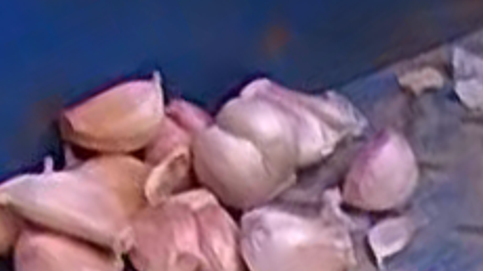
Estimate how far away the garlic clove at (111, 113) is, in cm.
45.9
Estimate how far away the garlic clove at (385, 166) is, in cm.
49.1
